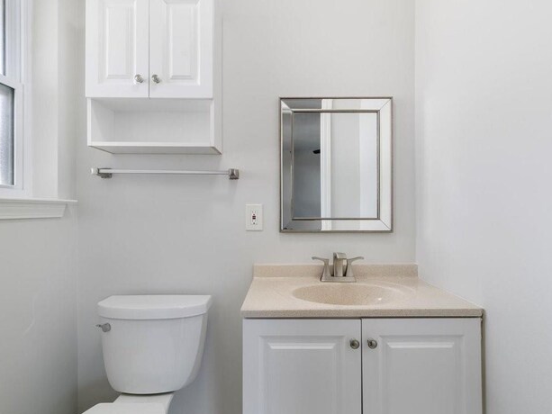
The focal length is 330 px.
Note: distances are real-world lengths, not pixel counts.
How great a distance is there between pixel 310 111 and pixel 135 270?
3.72 feet

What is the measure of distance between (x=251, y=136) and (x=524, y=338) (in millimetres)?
1271

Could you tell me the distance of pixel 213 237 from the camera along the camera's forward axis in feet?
5.24

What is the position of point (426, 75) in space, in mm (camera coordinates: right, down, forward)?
(673, -589, 1474)

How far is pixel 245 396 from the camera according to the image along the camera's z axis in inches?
42.3

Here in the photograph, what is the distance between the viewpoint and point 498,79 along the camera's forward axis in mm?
988

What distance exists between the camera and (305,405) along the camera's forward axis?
1.07 m

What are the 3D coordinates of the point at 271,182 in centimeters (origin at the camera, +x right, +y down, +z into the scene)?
(-2, -12, 160)

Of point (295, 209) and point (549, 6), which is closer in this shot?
point (549, 6)

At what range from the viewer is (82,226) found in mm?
1607

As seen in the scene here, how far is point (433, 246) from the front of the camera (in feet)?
4.64

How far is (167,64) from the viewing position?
1376 mm

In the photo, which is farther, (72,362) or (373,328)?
(72,362)

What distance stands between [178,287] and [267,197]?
0.61 metres

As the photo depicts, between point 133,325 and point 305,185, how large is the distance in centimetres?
96

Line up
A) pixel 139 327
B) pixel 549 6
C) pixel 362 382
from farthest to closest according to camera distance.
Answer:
pixel 139 327 > pixel 362 382 > pixel 549 6

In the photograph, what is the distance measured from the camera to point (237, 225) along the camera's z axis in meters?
1.60

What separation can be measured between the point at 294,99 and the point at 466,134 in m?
0.76

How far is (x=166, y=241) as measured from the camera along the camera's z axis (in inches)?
63.0

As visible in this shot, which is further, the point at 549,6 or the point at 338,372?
the point at 338,372

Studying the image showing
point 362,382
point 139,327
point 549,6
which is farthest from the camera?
point 139,327

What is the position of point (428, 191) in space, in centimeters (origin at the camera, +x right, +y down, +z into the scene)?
(68, -7, 146)

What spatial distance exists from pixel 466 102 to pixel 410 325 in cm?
80
